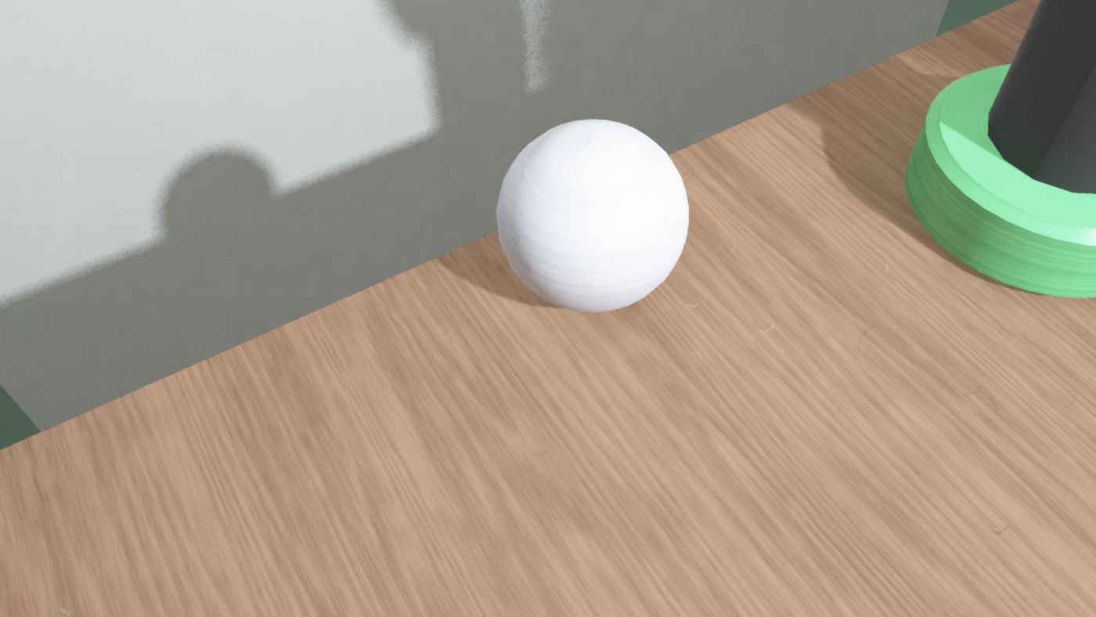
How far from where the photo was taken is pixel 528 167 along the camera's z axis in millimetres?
295

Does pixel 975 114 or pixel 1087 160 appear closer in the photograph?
pixel 1087 160

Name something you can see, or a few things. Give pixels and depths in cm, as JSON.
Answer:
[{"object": "ball", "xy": [593, 215], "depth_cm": 28.3}]

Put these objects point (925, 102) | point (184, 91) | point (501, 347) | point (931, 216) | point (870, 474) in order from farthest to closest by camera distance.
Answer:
point (184, 91), point (925, 102), point (931, 216), point (501, 347), point (870, 474)

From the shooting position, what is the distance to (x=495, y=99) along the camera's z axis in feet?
2.539

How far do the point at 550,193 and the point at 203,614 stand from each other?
0.535ft

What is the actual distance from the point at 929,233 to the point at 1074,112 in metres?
0.067

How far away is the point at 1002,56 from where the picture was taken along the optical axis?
424mm

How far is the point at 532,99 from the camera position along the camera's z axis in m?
0.797

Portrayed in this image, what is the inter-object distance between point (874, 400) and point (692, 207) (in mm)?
106

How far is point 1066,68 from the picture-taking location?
29.3cm

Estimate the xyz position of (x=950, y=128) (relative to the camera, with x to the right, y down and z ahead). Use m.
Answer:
(0.151, -0.068, 0.340)

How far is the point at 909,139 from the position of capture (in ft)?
1.275

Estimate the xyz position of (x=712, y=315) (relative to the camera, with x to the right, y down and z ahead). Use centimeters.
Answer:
(6.0, 0.3, 33.0)

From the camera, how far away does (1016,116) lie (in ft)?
1.044

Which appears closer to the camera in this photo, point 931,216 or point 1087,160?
point 1087,160

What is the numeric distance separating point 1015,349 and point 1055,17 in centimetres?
11.2

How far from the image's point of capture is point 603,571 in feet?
0.887
